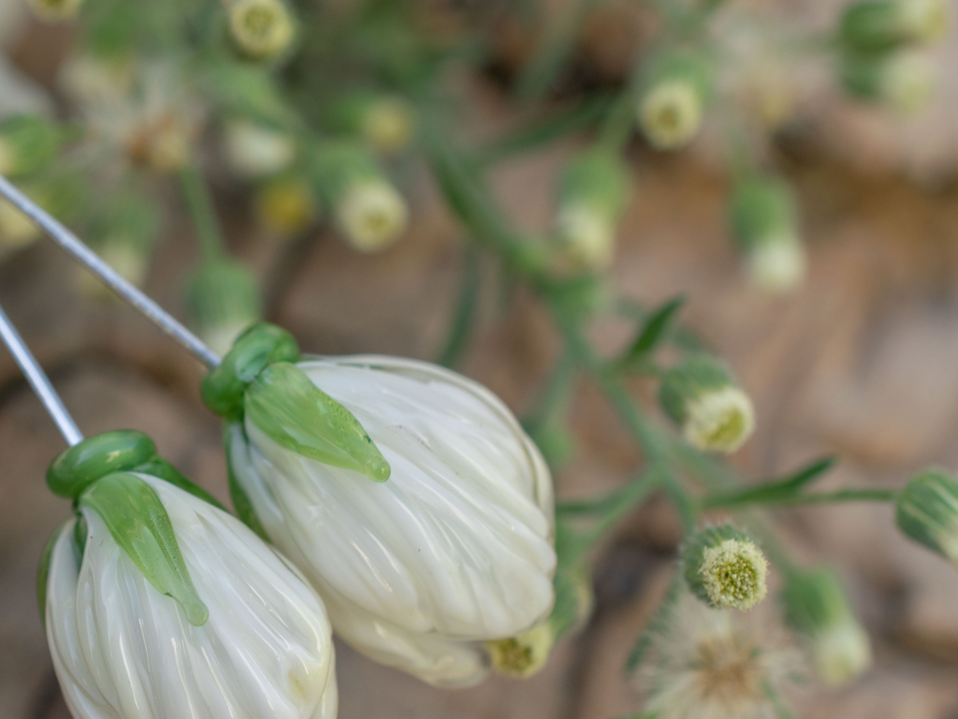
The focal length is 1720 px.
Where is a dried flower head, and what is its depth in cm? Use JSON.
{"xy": [714, 675], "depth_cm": 9.4}
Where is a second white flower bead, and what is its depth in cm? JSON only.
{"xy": [184, 644], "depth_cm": 8.2}
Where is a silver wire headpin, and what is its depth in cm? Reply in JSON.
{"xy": [54, 233], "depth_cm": 9.6}
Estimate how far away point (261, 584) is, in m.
0.083
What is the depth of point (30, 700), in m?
0.108
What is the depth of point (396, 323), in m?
0.124
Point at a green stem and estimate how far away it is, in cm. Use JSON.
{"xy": [811, 498], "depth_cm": 9.2}
